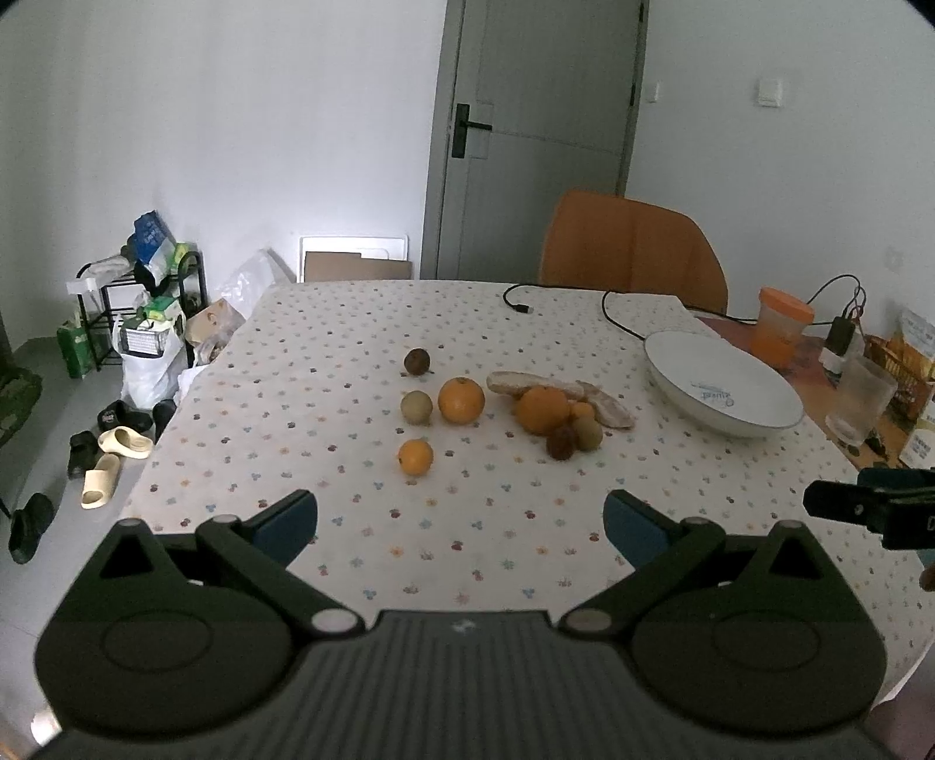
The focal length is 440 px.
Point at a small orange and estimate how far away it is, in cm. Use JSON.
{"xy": [416, 455], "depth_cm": 29.2}
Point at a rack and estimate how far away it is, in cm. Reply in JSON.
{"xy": [193, 265], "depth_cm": 152.6}
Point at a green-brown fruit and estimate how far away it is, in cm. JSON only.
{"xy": [416, 404], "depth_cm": 34.2}
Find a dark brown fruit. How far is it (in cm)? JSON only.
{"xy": [416, 362], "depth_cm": 40.6}
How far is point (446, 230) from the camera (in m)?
1.712
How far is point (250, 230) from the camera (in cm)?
158.1
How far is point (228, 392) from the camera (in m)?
0.354
